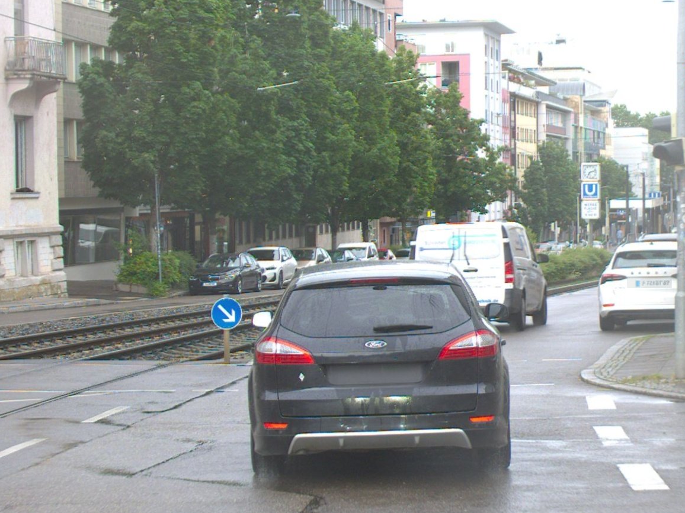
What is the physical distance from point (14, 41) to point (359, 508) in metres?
47.0

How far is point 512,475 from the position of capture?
43.4ft

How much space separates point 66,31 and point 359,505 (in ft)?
167

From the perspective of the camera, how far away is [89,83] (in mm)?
74535

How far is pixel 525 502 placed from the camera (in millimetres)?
12929

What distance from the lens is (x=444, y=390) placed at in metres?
13.0

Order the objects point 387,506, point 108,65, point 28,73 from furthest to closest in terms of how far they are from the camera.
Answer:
1. point 108,65
2. point 28,73
3. point 387,506

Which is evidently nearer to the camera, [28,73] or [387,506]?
[387,506]

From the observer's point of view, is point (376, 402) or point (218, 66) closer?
point (376, 402)

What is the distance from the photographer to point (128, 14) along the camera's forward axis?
7878 centimetres

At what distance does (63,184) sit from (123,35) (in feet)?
56.9

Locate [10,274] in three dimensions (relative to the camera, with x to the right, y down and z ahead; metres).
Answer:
(-9.41, 0.51, 57.78)

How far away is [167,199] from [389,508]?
58.7 metres

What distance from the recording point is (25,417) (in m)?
19.3

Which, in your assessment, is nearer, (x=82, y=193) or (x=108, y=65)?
(x=108, y=65)

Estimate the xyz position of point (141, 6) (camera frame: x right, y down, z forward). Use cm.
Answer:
(-701, -869, 7124)

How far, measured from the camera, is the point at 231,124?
235 feet

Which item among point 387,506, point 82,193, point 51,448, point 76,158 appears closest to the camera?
point 387,506

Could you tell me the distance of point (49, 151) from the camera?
6120 cm

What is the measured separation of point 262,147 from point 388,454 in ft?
213

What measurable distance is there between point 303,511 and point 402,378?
1061 mm

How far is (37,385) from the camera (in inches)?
908

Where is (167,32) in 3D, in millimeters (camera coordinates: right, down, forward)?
(-5961, -7596, 69558)
